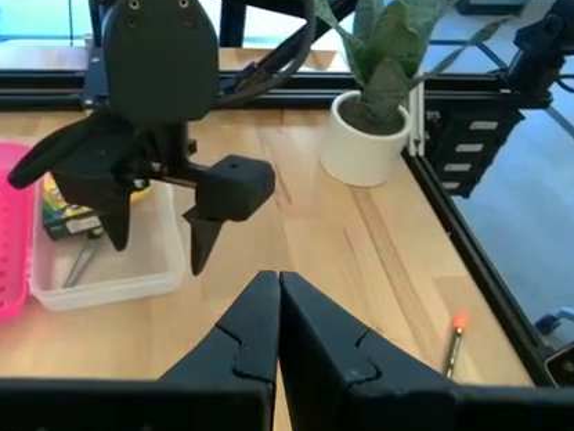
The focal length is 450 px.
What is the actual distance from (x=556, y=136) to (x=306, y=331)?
2684 millimetres

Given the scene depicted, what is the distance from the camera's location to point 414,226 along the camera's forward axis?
1.742ft

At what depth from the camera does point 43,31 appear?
7.540 ft

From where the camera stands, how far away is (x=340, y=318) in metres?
0.08

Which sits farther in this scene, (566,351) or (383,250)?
(383,250)

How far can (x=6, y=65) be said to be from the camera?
0.60 meters

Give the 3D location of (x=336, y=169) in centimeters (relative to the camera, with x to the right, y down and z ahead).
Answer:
(5.9, -5.6, 55.7)

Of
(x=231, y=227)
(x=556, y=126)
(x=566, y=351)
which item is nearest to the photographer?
(x=566, y=351)

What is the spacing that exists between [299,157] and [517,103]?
0.40m

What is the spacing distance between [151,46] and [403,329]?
0.34 m

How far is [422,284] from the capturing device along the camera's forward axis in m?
0.47

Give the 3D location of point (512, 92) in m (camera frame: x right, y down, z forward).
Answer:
(0.357, -0.197, 0.755)

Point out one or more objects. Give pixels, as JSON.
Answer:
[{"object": "clear plastic box", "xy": [129, 273]}]

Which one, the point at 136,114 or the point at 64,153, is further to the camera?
the point at 64,153

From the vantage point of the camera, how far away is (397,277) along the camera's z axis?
0.47 metres

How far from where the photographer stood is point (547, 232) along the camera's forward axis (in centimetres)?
185.0

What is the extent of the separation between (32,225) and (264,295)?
0.40m

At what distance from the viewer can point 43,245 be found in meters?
0.41
